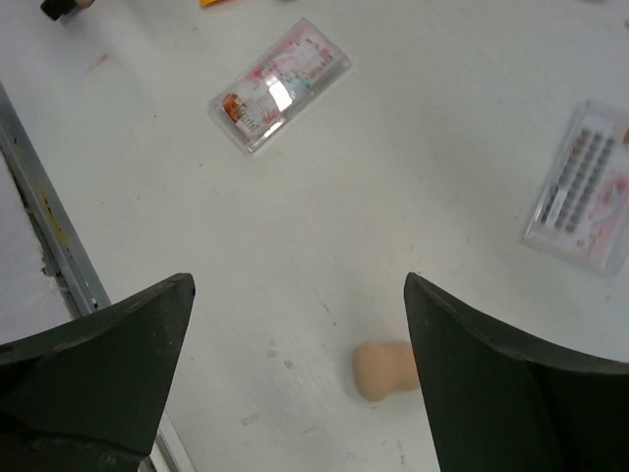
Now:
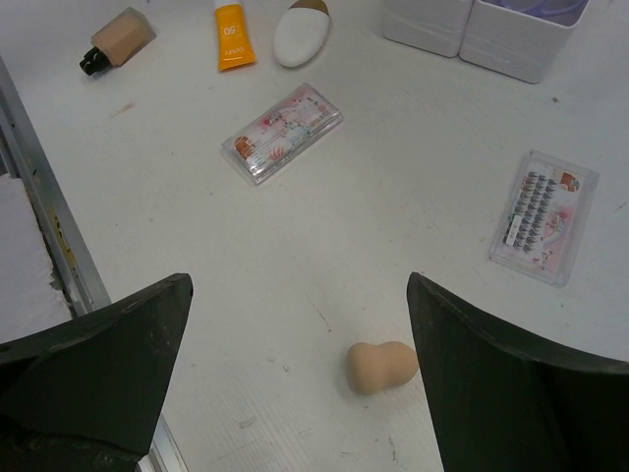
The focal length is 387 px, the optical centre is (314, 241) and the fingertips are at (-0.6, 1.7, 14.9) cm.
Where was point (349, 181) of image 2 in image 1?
[358, 145]
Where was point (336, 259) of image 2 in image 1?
[342, 241]
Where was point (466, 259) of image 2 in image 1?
[494, 242]
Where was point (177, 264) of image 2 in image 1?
[169, 249]
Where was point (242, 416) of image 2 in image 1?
[244, 412]
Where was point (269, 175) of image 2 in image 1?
[265, 140]
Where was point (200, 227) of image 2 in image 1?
[191, 206]
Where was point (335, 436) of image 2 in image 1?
[340, 436]
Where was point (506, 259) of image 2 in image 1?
[543, 242]
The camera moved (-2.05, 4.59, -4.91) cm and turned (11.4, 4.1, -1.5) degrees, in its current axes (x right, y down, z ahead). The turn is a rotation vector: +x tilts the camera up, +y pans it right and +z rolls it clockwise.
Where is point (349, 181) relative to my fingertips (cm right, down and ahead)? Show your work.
Match in image 1: (358, 145)
Lens distortion: small
Corrected for the turn = (358, 145) rotated by (-11.4, -4.1, 1.5) degrees = (331, 225)
Disparity in y = 225 - 181 = 44 px
Pixels from centre = 225 - 241 = -16 px
Depth = (focal length · move down - pixels from centre · move ahead) / disparity = (387 · 4.59 - (-16) · (-4.91)) / 44 = (1776.33 - 78.56) / 44 = 1697.77 / 44 = 38.6 cm
Right of the camera = (x - centre x) · depth / focal length = (349 - 314) · 38.6 / 387 = 3.5 cm
Down from the camera = (y - centre y) · depth / focal length = (181 - 241) · 38.6 / 387 = -6.0 cm
From the fingertips = (right, down, depth) - fingertips = (3.5, -6.0, 38.6) - (-0.6, 1.7, 14.9) = (4.1, -7.7, 23.7) cm
Between the fingers? no
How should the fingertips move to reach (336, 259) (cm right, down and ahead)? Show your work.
Match in image 1: (342, 241)
Lens distortion: small
Corrected for the turn = (342, 241) rotated by (-11.4, -4.1, 1.5) degrees = (313, 319)
Disparity in y = 319 - 259 = 60 px
Pixels from centre = 319 - 241 = 78 px
Depth = (focal length · move down - pixels from centre · move ahead) / disparity = (387 · 4.59 - 78 · (-4.91)) / 60 = (1776.33 - (-382.98)) / 60 = 2159.31 / 60 = 36.0 cm
Right of the camera = (x - centre x) · depth / focal length = (336 - 314) · 36.0 / 387 = 2.0 cm
Down from the camera = (y - centre y) · depth / focal length = (259 - 241) · 36.0 / 387 = 1.7 cm
From the fingertips = (right, down, depth) - fingertips = (2.0, 1.7, 36.0) - (-0.6, 1.7, 14.9) = (2.6, 0.0, 21.1) cm
Between the fingers? no
